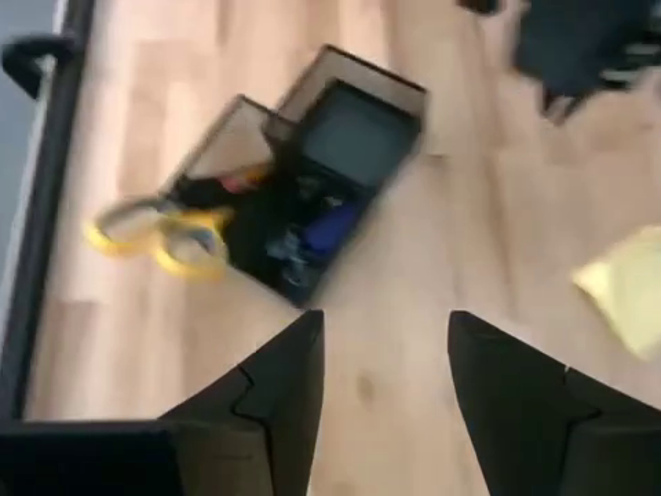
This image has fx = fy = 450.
<question>Using depth, how far is the spot at [298, 196] from the spot at [481, 33] in centimeters?</question>
<answer>~24.9 cm</answer>
<question>Using depth, how far is the spot at [274, 353] from the spot at [66, 261] in centimeters?</question>
<answer>~39.8 cm</answer>
<question>Using depth, how far is the spot at [119, 199] from the spot at [254, 364] in centimeters?</question>
<answer>~39.6 cm</answer>
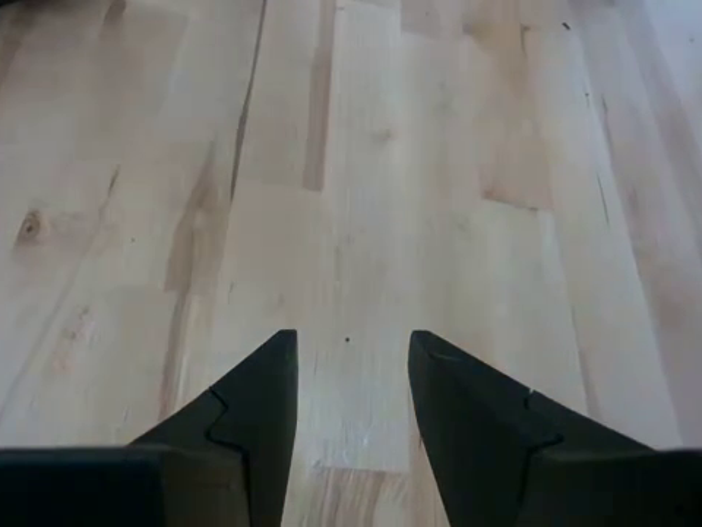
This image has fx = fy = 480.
<question>Using depth, how far is the spot at [294, 72] from the spot at [639, 150] in centimeters?</question>
<answer>~22.3 cm</answer>
<question>Using depth, how far is the spot at [430, 88] from the spot at [612, 35] in centimeters?</question>
<answer>~17.3 cm</answer>
<question>Using depth, how far is the spot at [663, 343] from the spot at [508, 185] in centimeters?</question>
<answer>~11.2 cm</answer>
